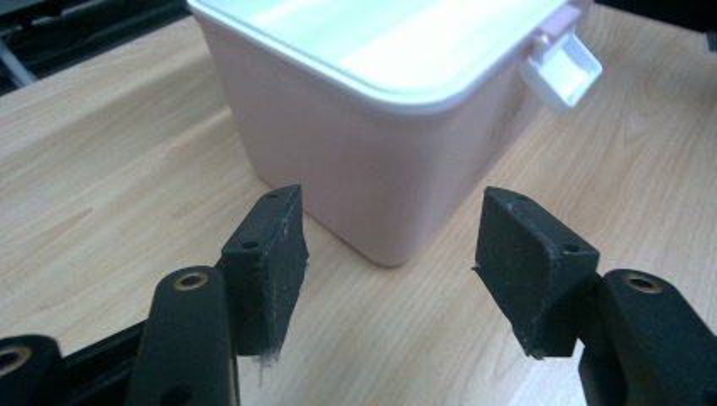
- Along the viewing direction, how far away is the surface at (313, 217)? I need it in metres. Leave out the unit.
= 0.252
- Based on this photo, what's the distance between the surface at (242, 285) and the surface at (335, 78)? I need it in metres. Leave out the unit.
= 0.093
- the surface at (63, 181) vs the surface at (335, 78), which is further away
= surface at (63, 181)
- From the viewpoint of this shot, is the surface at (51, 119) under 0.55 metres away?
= Yes
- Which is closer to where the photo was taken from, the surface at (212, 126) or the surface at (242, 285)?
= surface at (242, 285)
